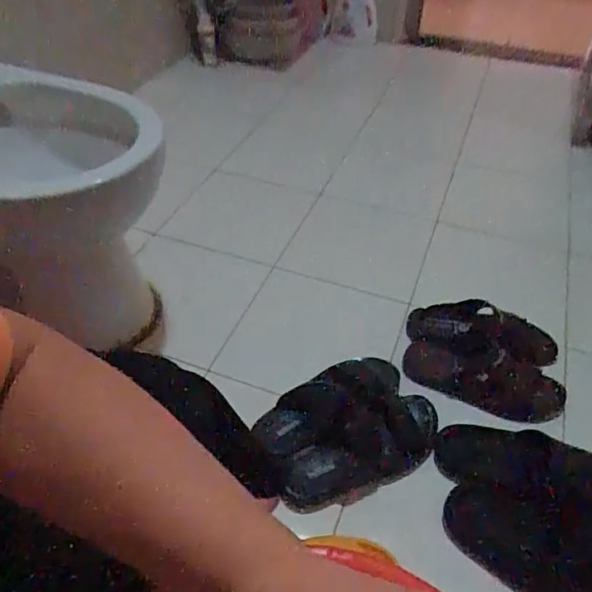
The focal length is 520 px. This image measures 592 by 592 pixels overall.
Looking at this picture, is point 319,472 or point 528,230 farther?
point 528,230

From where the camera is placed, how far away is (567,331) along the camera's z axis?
1.046 m

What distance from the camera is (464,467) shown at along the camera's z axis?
0.810 m

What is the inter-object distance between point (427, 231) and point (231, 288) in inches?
17.70

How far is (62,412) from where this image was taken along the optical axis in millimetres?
287

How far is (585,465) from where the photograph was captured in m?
0.768

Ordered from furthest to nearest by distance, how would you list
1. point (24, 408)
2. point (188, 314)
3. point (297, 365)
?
point (297, 365) > point (188, 314) > point (24, 408)

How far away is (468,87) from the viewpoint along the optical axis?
1.167 meters

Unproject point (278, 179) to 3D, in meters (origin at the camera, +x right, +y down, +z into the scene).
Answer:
(-0.016, -0.107, 0.474)

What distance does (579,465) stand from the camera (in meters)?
0.771

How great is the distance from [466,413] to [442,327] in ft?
0.550

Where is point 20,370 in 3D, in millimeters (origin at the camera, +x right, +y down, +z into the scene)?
(-144, 39, 270)

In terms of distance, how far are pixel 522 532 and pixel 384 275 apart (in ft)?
1.678

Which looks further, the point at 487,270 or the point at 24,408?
the point at 487,270

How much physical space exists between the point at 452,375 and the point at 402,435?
16.6cm

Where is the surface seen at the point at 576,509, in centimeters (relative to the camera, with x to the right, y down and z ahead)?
(41.3, 31.4, 75.9)

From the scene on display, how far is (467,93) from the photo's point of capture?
118.9 centimetres

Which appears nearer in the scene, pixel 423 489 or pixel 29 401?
pixel 29 401

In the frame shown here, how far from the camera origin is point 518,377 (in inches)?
36.39

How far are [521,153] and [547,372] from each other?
2.256 feet

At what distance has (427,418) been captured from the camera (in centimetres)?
84.2

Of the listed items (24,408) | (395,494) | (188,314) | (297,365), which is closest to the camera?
(24,408)

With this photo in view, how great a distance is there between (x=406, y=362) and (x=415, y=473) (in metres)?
0.214
